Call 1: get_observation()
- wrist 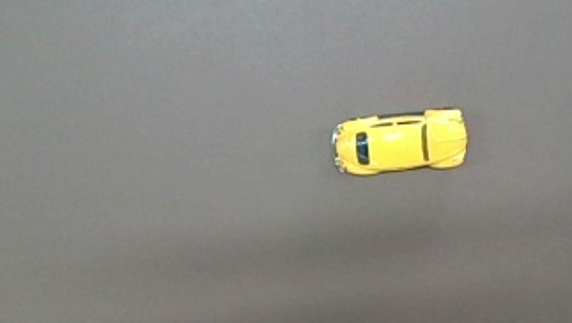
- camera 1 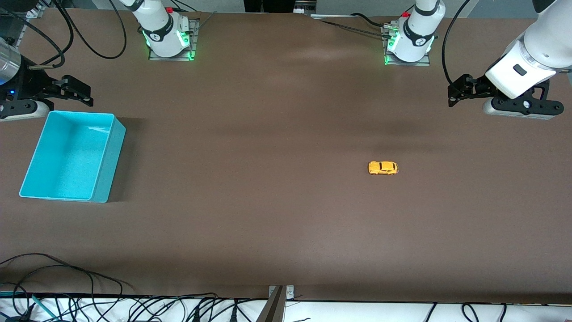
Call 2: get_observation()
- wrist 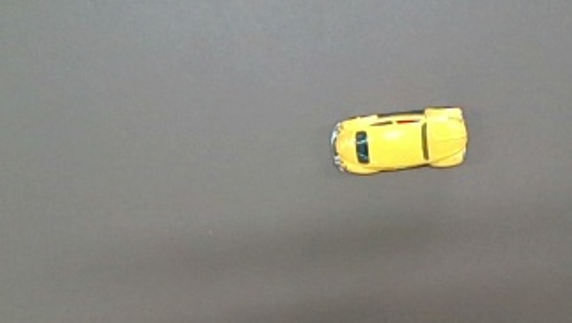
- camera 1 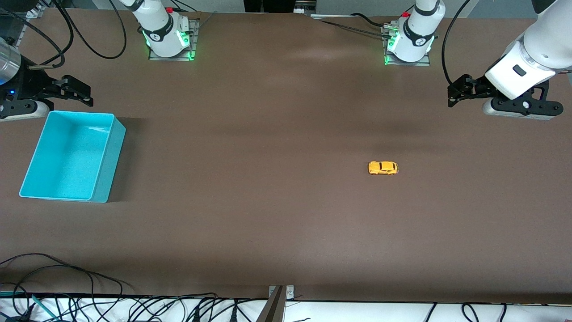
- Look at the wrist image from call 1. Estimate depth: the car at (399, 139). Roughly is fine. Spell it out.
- five hundred forty-seven millimetres
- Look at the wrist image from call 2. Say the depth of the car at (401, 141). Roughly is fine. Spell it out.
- five hundred forty-six millimetres
